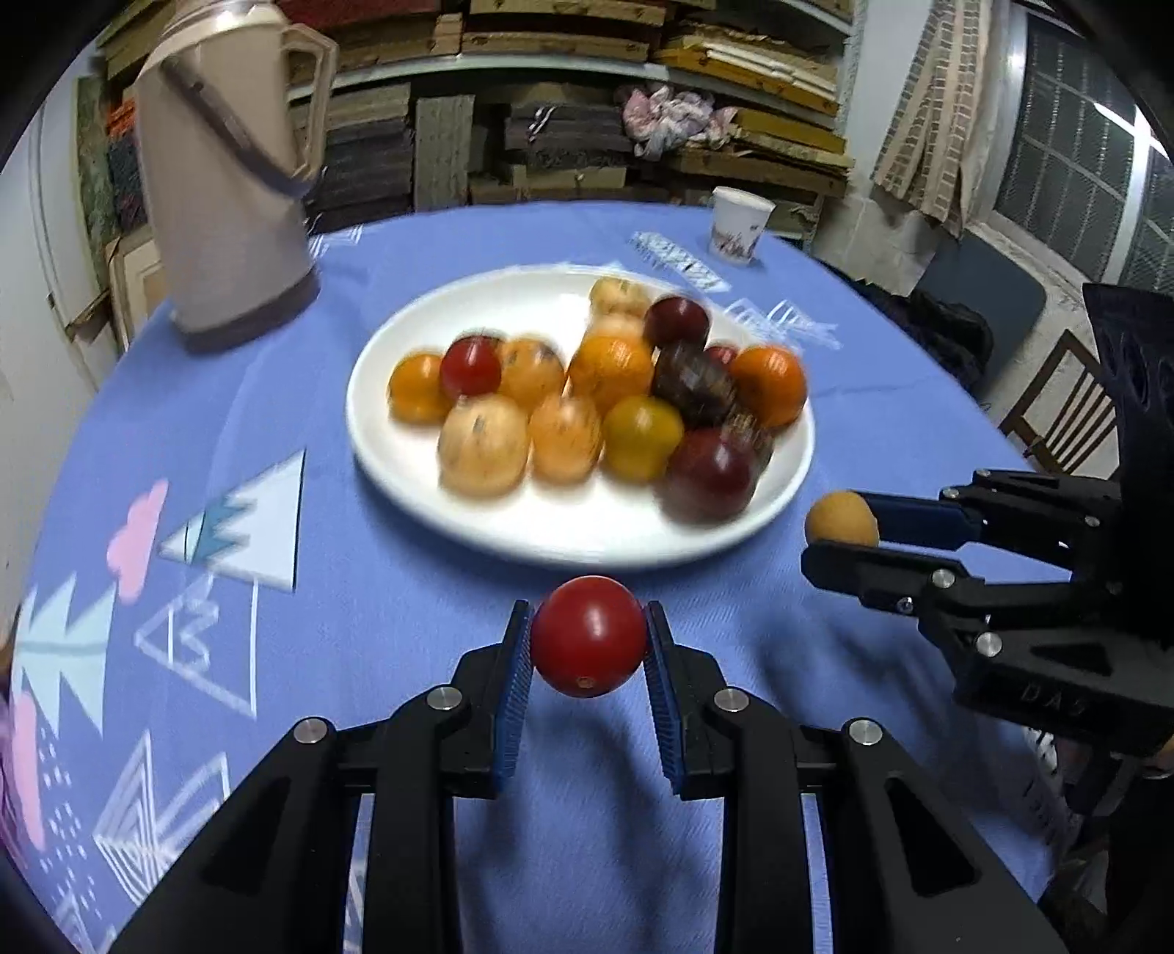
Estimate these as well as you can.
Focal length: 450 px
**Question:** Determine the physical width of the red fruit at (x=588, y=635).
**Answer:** Just about 1 inch.

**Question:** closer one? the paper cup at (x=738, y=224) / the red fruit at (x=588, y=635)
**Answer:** The nearer one is the red fruit.

